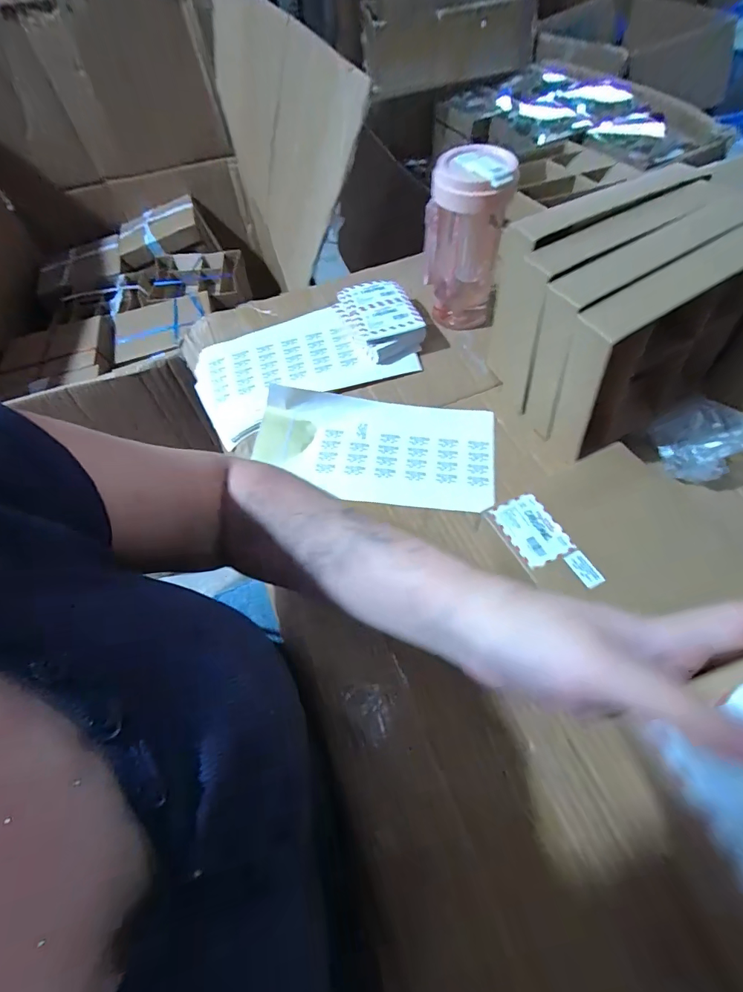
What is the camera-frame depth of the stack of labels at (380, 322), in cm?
54.9
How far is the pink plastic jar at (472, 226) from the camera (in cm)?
50.7
